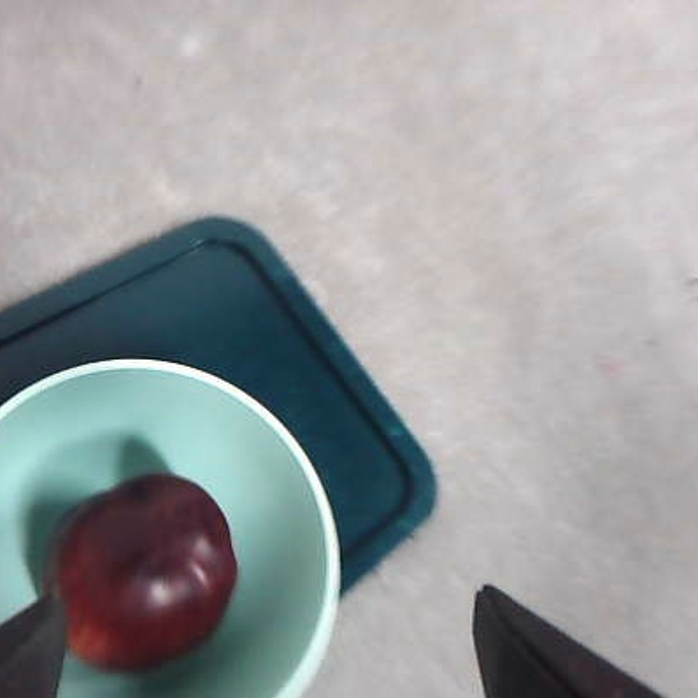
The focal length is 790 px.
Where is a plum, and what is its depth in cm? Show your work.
Position in the image: (144, 570)
Opposite edges: (125, 483), (167, 662)
Size in the image = √((167 − 125)² + (662 − 483)²) = 184 px
Real size ≈ 5.6 cm
Distance = focal length × real size ÷ size in the image = 790 × 5.6 ÷ 184 = 24.0 cm
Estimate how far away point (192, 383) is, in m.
0.273
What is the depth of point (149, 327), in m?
0.327
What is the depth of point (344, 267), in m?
0.377
